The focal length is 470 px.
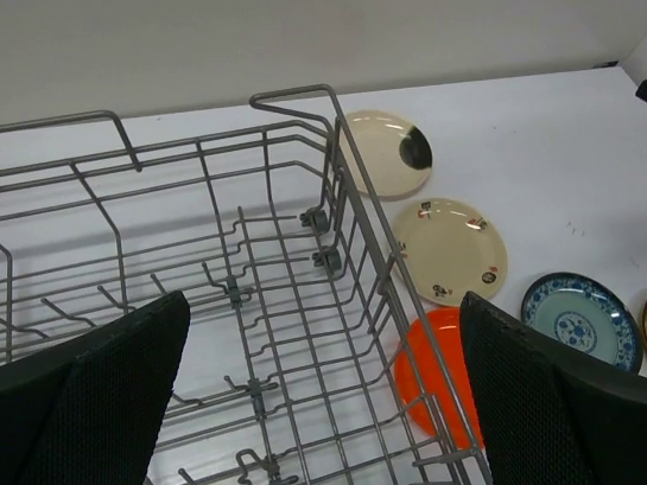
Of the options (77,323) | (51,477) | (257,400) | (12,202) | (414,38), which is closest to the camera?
(51,477)

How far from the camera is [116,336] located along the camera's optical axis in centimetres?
10.5

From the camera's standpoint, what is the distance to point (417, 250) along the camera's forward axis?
58.2 cm

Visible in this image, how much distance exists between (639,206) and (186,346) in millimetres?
650

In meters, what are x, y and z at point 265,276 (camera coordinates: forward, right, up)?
(0.540, -0.066, -0.040)

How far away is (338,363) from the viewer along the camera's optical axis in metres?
0.501

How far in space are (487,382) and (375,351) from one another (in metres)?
0.405

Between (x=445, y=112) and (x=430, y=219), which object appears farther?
(x=445, y=112)

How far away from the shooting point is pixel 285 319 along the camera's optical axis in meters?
0.518

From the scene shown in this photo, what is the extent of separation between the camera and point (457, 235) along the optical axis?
0.600m

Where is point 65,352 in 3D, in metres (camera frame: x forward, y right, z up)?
(0.096, -0.052, -0.023)

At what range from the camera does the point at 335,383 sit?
0.490m

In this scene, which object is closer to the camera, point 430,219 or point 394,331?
point 394,331

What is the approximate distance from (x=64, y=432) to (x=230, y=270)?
0.438 metres

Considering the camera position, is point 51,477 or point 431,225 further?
point 431,225

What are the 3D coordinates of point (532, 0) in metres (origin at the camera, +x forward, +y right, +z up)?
(0.656, 0.300, 0.348)

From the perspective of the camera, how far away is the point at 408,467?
45.5cm

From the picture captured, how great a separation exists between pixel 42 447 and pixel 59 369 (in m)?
0.014

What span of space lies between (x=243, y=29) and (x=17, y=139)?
31.7 cm

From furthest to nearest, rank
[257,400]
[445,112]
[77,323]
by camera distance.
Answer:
[445,112], [77,323], [257,400]

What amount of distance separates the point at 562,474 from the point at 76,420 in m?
0.087

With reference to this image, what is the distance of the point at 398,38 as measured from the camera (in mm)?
648

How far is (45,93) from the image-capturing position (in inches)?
22.34
